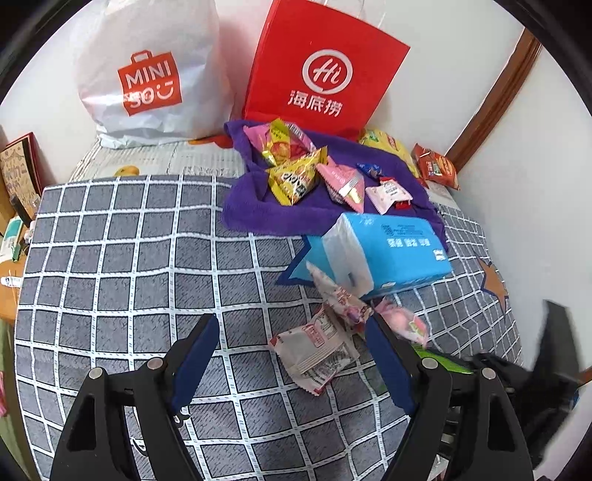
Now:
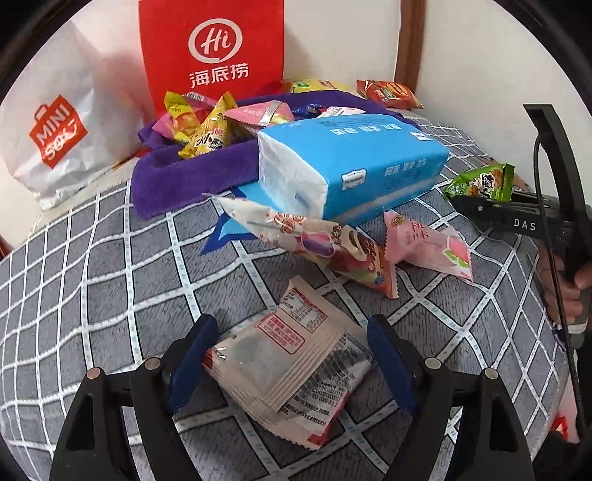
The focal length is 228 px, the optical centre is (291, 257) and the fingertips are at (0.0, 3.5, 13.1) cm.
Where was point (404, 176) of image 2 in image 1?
[415, 282]
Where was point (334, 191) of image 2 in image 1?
[374, 290]
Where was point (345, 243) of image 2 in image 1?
[365, 317]
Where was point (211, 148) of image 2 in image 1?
[296, 192]
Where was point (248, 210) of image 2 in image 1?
[326, 285]
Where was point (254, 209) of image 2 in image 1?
[329, 285]
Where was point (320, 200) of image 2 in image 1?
[364, 290]
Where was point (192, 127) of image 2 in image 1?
[283, 156]
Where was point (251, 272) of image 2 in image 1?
[307, 312]
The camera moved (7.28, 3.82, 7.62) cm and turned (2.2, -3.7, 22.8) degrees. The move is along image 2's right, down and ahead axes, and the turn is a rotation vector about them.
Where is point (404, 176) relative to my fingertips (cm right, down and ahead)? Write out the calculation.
Same point in image 1: (415, 282)
Lens distortion: too large to triangulate
Depth ≈ 14.6 cm
Right of the camera ≈ 8.3 cm
Down from the camera ≈ -5.9 cm
Offset = (right, down, depth) - fingertips = (8.3, -5.9, 14.6) - (0.0, 3.5, 13.1) = (8.3, -9.4, 1.5) cm
Would the fingertips close on that exact spot? no
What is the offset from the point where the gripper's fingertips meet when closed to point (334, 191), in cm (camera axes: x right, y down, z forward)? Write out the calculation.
Same point in image 1: (374, 290)
Lens distortion: small
With the camera's turn undone = (374, 290) rotated by (-2.2, 3.7, -22.8) degrees = (399, 261)
Shift in y = 261 - 191 = 70 px
Pixels from centre = 261 - 257 = 4 px
Depth = (focal length · move down - pixels from centre · move ahead) / shift = (228 · 3.82 - 4 · 7.62) / 70 = (870.96 - 30.48) / 70 = 840.48 / 70 = 12.0 cm
Right of the camera = (x - centre x) · depth / focal length = (334 - 291) · 12.0 / 228 = 2.3 cm
Down from the camera = (y - centre y) · depth / focal length = (191 - 257) · 12.0 / 228 = -3.5 cm
Offset = (right, down, depth) - fingertips = (2.3, -3.5, 12.0) - (0.0, 3.5, 13.1) = (2.3, -7.0, -1.1) cm
Would the fingertips close on that exact spot? no
